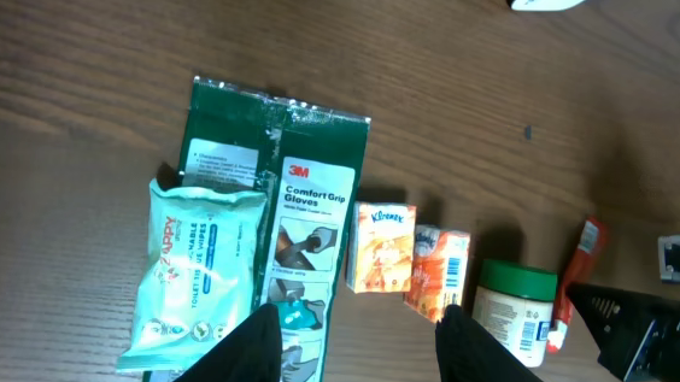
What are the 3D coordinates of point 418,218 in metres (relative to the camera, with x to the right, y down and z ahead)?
(0.074, 0.026, 0.363)

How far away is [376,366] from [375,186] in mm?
164

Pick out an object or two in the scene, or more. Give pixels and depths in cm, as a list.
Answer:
- glove pack (311, 211): 31.2 cm

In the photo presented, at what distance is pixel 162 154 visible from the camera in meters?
0.294

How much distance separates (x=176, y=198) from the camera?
0.897ft

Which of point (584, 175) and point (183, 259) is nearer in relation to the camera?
point (183, 259)

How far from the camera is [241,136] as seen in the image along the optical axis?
30.2 cm

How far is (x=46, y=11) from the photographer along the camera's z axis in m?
0.270

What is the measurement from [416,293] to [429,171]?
112 millimetres

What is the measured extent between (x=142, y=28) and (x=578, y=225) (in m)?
0.461

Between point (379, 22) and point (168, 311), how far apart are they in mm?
286

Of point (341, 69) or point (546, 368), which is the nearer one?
point (341, 69)

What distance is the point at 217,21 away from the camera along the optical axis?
0.303 meters

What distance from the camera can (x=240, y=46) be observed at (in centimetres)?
30.9

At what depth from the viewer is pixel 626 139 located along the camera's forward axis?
1.467ft

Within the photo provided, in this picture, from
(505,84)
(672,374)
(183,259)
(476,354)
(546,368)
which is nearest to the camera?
(476,354)

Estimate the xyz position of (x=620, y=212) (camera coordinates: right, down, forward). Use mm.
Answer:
(333, 26, 447)

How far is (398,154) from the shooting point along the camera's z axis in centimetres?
35.4
